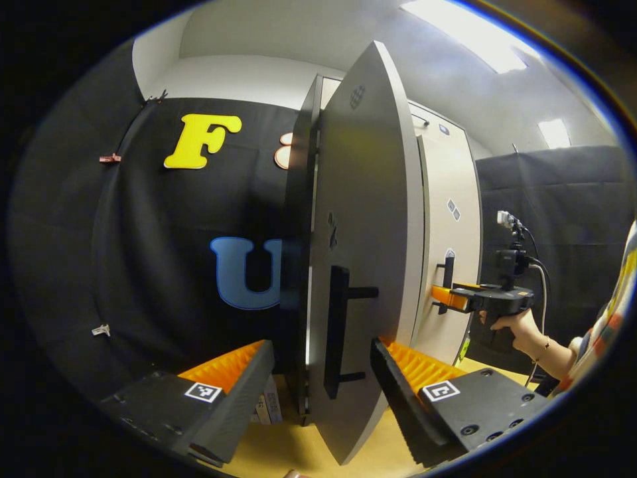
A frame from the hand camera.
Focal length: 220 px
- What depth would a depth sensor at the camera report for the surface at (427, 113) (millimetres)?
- Around 475 mm
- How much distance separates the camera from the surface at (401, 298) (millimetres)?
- Around 131 mm
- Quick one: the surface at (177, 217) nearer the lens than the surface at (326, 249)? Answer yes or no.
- No
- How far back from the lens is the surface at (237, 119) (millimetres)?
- Around 726 mm
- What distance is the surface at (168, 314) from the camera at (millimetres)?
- Around 617 mm
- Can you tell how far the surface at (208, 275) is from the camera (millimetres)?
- Around 682 mm
